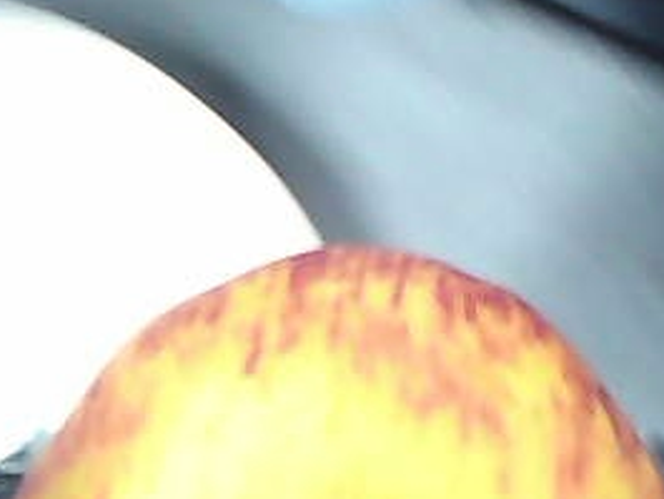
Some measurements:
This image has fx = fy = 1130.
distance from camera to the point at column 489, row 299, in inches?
3.9
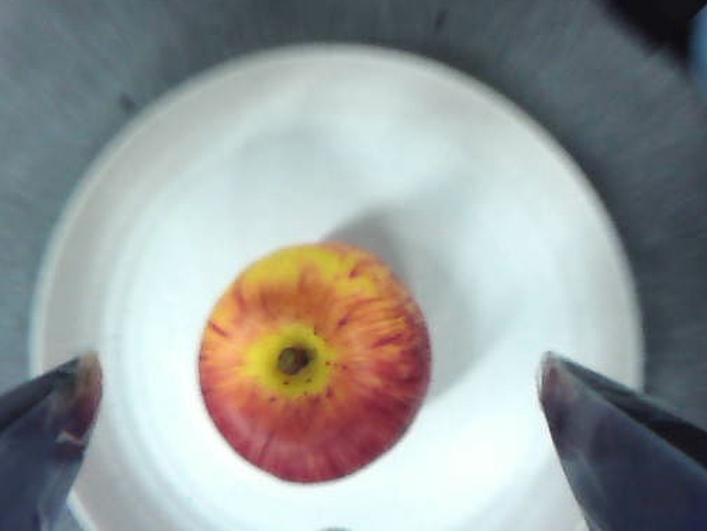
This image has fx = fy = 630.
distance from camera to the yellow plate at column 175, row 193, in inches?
9.3
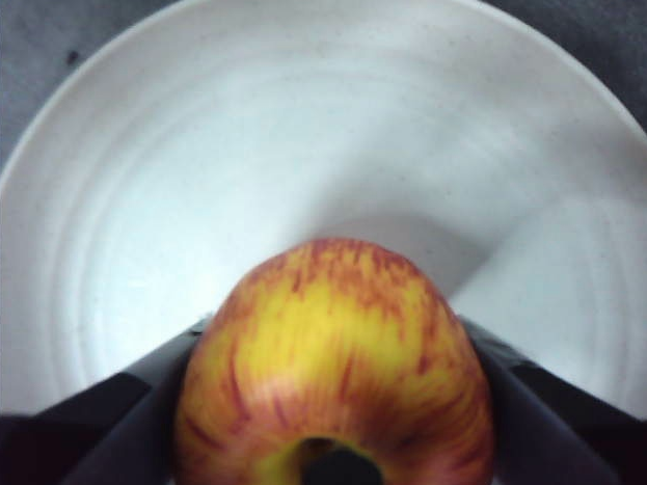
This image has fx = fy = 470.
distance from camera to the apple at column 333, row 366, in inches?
3.2
